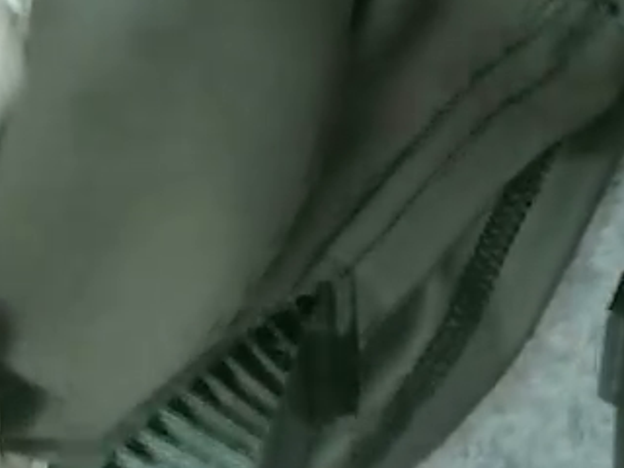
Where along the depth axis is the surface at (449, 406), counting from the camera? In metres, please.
0.172 m.
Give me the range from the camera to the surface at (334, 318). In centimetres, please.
Estimated at 12.4 cm.
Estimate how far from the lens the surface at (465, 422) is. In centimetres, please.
Its depth is about 17.3 cm.
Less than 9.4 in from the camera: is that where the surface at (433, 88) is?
yes
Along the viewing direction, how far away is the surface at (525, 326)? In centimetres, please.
Approximately 16.4 cm.
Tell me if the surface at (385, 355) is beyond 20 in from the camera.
no
